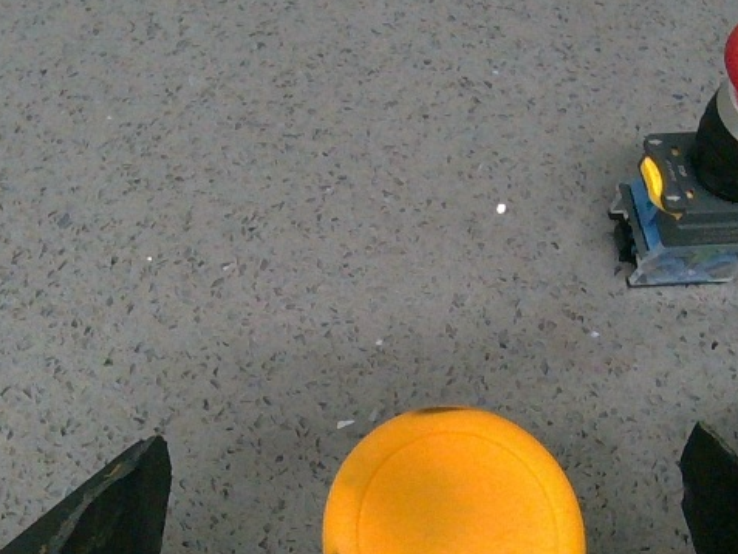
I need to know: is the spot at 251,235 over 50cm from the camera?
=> No
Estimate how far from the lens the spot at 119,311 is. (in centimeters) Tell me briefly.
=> From the viewpoint of this photo, the spot at 119,311 is 18.6cm away.
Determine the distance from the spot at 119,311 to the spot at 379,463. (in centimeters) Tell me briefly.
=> The distance separating the spot at 119,311 and the spot at 379,463 is roughly 12.4cm.
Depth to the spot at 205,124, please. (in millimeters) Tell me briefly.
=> From the viewpoint of this photo, the spot at 205,124 is 223mm away.
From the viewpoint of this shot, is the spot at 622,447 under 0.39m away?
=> Yes
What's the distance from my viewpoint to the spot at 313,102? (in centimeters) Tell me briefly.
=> In camera coordinates, the spot at 313,102 has a depth of 22.8cm.
